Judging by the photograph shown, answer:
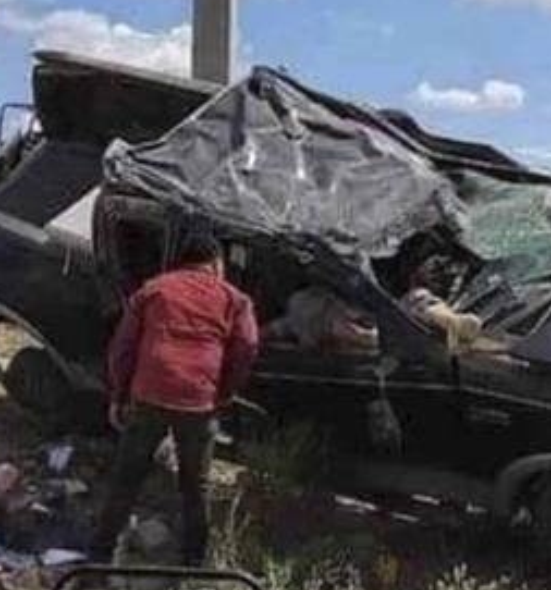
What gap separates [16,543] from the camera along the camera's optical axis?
27.1 ft

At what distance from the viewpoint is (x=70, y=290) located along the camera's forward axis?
356 inches

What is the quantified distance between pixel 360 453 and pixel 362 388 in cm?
35

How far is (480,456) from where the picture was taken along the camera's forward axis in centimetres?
730

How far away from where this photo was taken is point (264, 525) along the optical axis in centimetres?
814

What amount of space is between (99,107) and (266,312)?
2.41 meters

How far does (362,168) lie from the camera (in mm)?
8554

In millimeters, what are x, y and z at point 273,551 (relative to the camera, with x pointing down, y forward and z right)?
(1250, 7824, -10)

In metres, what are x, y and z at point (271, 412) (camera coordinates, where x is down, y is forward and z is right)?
(0.59, 8.12, -0.02)

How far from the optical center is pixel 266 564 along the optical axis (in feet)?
23.5

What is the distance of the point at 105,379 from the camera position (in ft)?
29.4

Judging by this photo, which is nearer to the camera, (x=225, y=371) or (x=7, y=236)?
(x=225, y=371)

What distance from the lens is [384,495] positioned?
7.85 m

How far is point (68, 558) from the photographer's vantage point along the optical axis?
790cm

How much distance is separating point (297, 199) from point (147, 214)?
2.52 feet

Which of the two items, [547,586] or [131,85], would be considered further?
[131,85]

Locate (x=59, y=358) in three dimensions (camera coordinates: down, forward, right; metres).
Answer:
(0.36, 9.21, -1.23)

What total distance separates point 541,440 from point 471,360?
49cm

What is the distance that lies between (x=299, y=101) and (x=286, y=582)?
317 centimetres

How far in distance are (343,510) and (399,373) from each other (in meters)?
1.25
